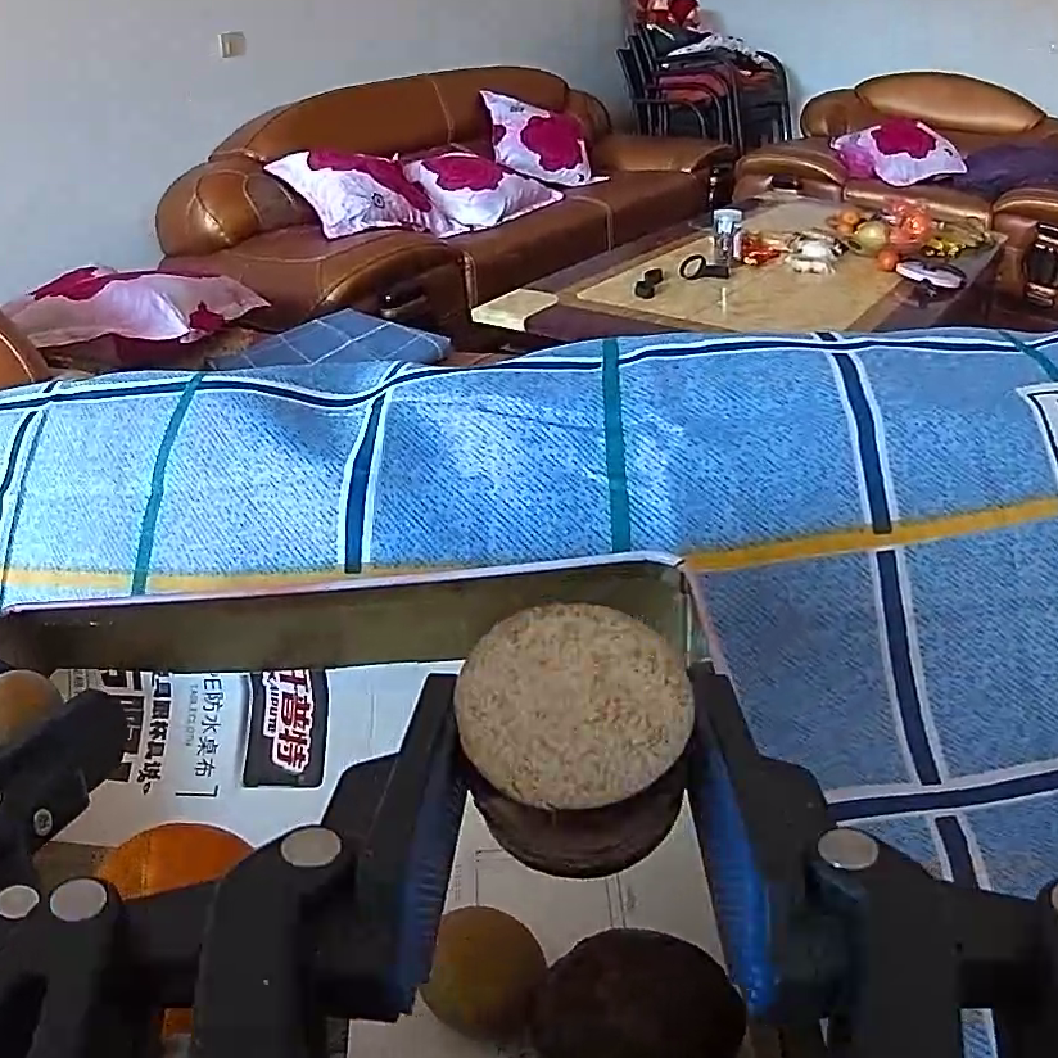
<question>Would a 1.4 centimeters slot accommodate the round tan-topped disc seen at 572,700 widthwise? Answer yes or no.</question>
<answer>No</answer>
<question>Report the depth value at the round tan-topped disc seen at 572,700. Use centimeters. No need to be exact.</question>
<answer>10</answer>
